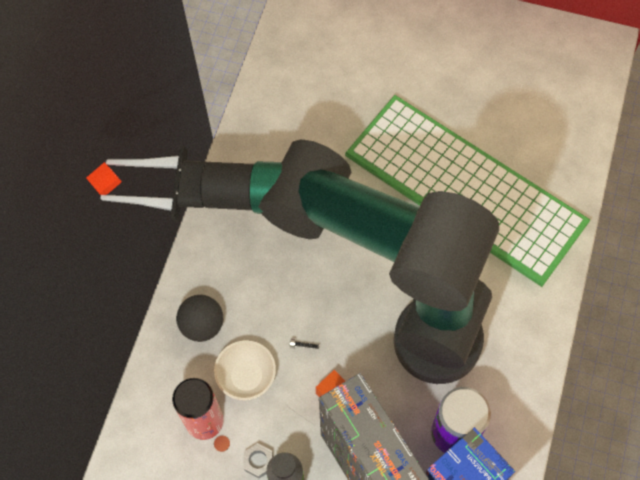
How far do you reckon the can located at (198, 408) is from the bottle located at (284, 467)? About 0.13 meters.
Tell me the distance from the viewpoint to the bowl located at (244, 370). About 1.46 meters.
What distance is the spot at pixel (614, 174) from the camera at? About 2.63 meters.
Which is more close to camera, the spot at pixel (427, 287) or the spot at pixel (152, 282)? The spot at pixel (427, 287).
Please give distance of the bowl located at (244, 370) from the nut located at (252, 452). About 0.12 meters.
Are the camera and the can located at (198, 408) separated by more than 0.7 meters? Yes.
Estimate depth: the nut located at (252, 452). About 1.40 meters.
